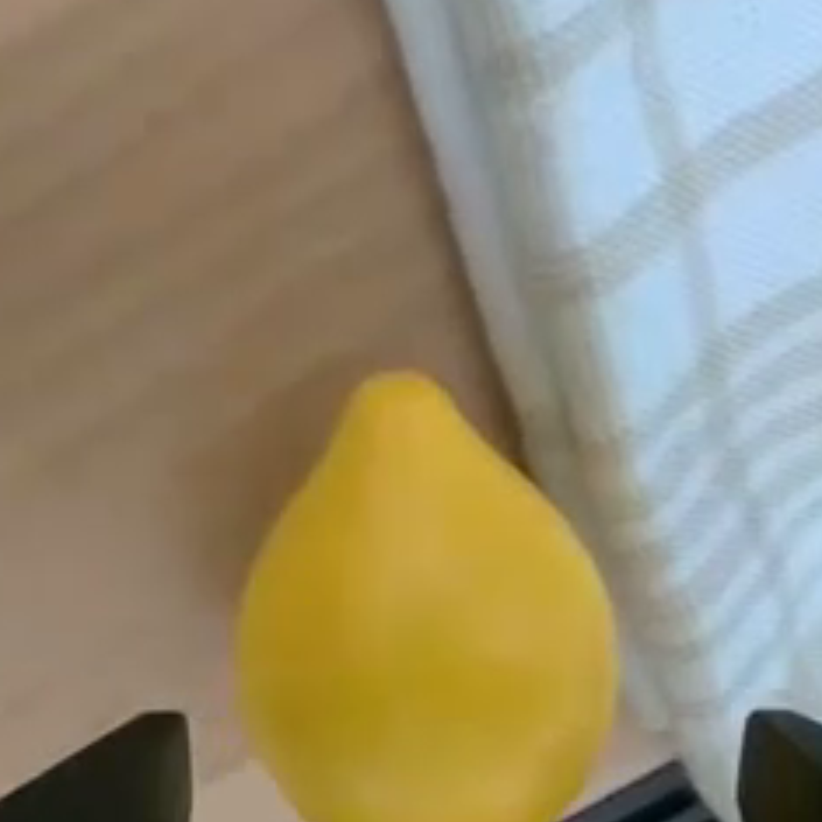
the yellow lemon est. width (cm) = 4.1
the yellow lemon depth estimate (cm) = 10.9
